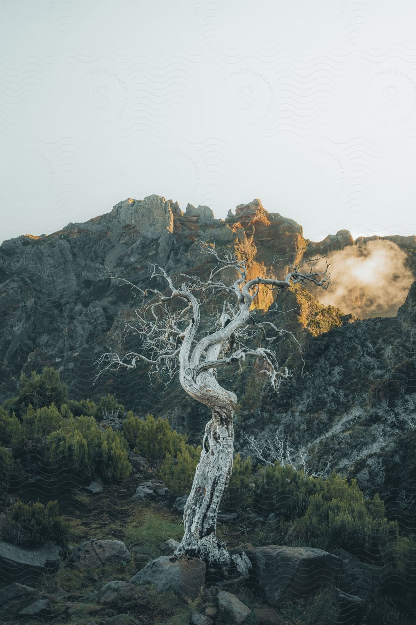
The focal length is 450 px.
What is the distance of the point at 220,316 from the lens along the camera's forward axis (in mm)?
8250

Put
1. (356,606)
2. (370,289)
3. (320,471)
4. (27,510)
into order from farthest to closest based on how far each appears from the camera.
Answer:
(370,289) → (320,471) → (27,510) → (356,606)

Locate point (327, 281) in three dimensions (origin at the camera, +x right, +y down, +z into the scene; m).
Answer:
(2.18, -0.57, 8.19)

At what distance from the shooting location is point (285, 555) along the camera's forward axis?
235 inches

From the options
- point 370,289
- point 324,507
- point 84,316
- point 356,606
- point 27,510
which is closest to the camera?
point 356,606

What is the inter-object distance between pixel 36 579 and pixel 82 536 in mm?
1596

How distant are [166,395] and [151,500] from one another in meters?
19.7

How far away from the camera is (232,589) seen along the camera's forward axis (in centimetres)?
577

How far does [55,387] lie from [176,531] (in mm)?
7434

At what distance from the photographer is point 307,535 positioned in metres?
7.22

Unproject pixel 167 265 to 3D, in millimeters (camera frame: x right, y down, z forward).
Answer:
(-4514, -5335, 50406)

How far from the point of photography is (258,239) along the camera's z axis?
5122cm

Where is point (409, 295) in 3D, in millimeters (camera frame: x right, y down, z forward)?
(9040, -753, 20016)

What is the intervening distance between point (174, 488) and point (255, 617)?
14.9 ft

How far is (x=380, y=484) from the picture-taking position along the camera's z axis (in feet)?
39.2

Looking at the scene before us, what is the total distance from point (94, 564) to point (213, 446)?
7.55ft

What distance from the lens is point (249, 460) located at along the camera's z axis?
36.7 ft

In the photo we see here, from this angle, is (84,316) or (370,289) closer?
(370,289)

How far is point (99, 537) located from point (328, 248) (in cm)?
3310

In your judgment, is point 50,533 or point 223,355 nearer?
point 50,533

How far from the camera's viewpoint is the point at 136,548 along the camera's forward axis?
7.12 m

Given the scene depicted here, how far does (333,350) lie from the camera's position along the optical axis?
2358 centimetres

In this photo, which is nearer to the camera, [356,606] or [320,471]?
[356,606]
